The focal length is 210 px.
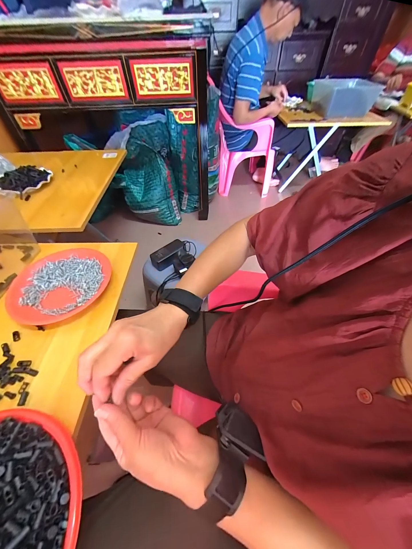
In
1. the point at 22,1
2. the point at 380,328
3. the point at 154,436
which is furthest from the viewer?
the point at 22,1

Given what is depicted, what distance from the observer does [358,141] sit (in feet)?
6.129

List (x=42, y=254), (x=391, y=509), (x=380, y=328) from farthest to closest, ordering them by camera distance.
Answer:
(x=42, y=254) > (x=380, y=328) > (x=391, y=509)

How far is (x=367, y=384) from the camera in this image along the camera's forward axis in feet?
0.652

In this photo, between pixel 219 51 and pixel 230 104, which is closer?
pixel 230 104

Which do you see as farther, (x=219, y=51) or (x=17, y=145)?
(x=219, y=51)

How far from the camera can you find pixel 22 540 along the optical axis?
8.13 inches

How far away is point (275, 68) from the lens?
158.3 cm

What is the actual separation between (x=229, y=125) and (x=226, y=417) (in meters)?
1.480

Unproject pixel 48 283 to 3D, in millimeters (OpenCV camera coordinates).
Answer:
(-337, 20, 445)

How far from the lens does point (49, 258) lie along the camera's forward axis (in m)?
0.475

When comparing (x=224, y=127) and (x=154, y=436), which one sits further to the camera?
(x=224, y=127)

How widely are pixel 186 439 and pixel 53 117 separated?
1.689 m

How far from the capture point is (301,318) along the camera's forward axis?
27.6 cm

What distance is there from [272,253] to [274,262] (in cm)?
1.7

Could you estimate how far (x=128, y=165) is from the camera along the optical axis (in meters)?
1.235

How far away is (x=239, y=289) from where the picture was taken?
0.449 meters

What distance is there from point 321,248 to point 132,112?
4.359 ft

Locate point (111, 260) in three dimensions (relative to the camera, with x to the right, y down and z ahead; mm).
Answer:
(-229, -33, 504)

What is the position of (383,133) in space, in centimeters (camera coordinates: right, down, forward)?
(149.7, -119.0, 175.1)

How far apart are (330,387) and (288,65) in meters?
2.258

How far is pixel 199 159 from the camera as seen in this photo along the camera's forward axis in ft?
4.128
